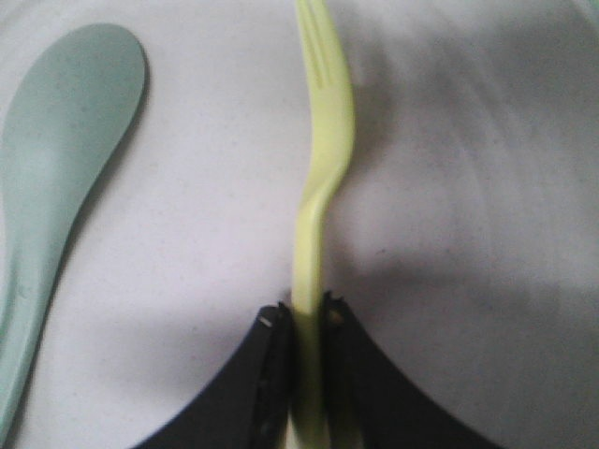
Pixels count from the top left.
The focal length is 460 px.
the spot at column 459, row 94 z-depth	124 millimeters
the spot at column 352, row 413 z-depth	72 millimeters
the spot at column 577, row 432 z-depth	112 millimeters
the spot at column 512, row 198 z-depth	123 millimeters
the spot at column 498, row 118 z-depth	121 millimeters
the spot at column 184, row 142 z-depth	139 millimeters
